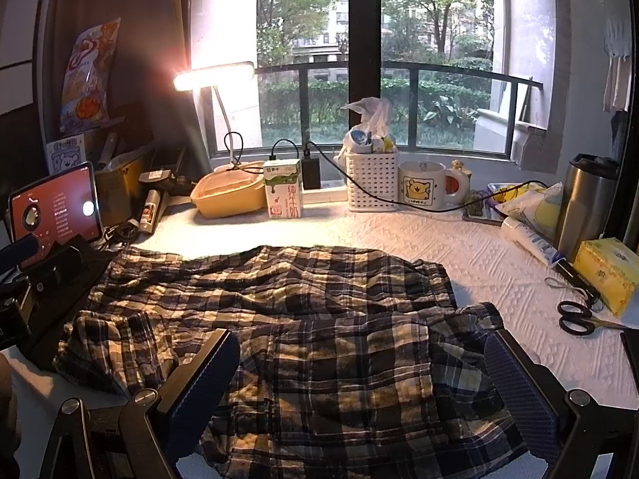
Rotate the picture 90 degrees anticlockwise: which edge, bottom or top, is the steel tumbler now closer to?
Top
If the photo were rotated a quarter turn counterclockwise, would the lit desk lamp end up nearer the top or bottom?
Bottom
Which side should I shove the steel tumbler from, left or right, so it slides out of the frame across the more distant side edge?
Right
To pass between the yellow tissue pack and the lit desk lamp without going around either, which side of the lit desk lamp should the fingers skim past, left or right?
Right
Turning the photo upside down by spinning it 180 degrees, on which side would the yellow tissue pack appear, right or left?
Left
